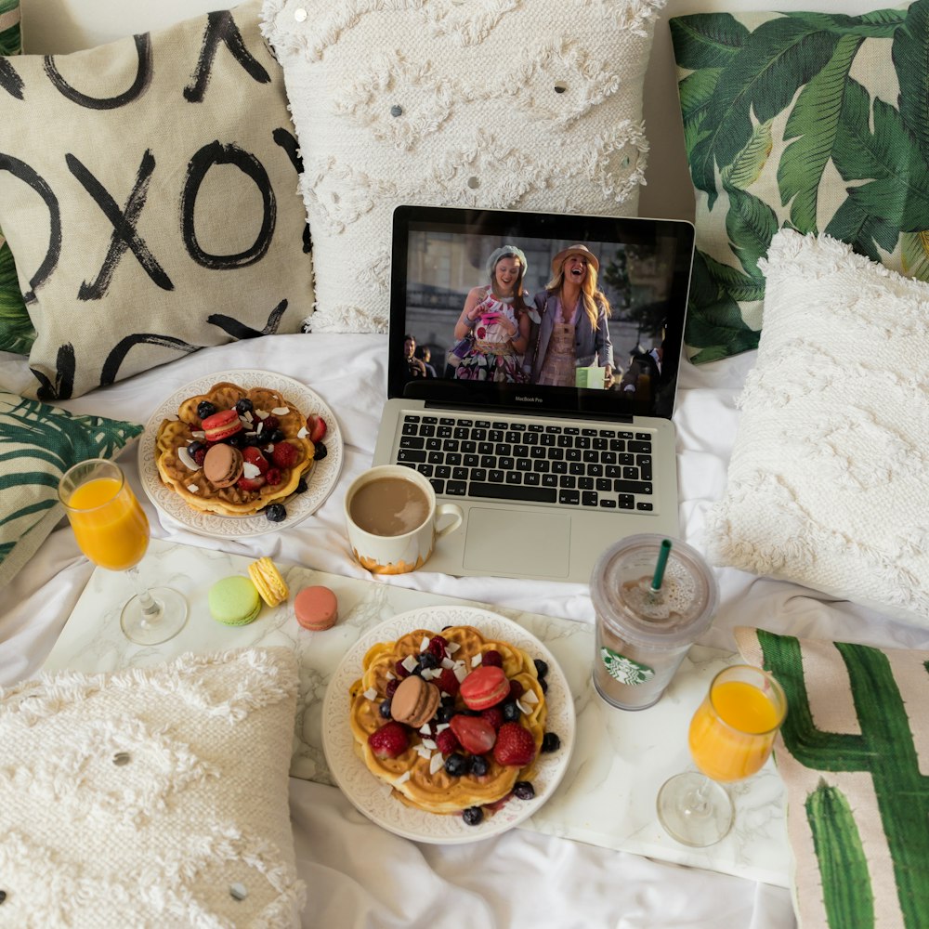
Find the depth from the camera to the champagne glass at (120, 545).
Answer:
117 cm
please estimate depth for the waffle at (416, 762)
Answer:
112 cm
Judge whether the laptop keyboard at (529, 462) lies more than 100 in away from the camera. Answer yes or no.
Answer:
no
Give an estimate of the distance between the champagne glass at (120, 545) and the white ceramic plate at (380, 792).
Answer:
34 cm
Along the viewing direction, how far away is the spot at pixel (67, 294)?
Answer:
136 cm
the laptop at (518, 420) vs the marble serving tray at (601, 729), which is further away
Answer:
the laptop
